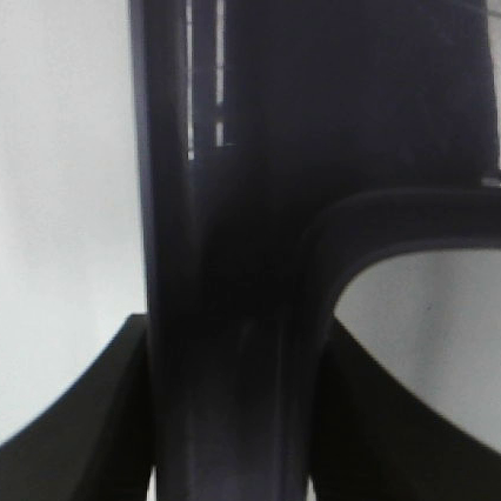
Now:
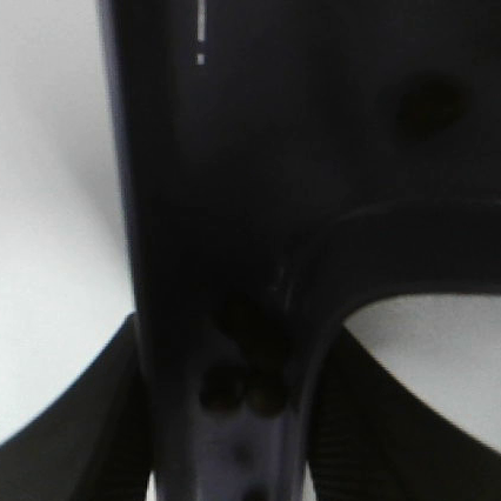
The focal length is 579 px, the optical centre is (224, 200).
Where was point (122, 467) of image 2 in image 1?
on the gripper
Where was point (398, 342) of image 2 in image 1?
[487, 361]
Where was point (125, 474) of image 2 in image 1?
on the gripper
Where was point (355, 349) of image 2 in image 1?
on the gripper
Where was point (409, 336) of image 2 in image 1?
[498, 357]
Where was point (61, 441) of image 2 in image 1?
on the gripper
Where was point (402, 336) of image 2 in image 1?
[492, 356]
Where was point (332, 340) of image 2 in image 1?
on the gripper
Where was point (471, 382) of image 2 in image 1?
out of view
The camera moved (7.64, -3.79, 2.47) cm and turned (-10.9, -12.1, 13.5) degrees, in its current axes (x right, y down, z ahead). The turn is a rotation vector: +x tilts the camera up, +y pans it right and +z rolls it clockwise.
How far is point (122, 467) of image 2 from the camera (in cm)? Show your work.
Same point in image 1: it moves with the camera, so can't triangulate
Depth by eye: about 9.6 cm
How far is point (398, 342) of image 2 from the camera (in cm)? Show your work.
Same point in image 1: (487, 361)
Lens distortion: small
Corrected for the turn = (487, 361) rotated by (10.9, 12.1, -13.5) degrees = (665, 174)
Shift in x = 665 - 398 = 267 px
Pixels from centre = 665 - 224 = 441 px
Depth = (focal length * move right - pixels from centre * move ahead) / shift = (579 * 7.64 - 441 * 2.47) / 267 = (4423.56 - 1089.27) / 267 = 3334.29 / 267 = 12.5 cm
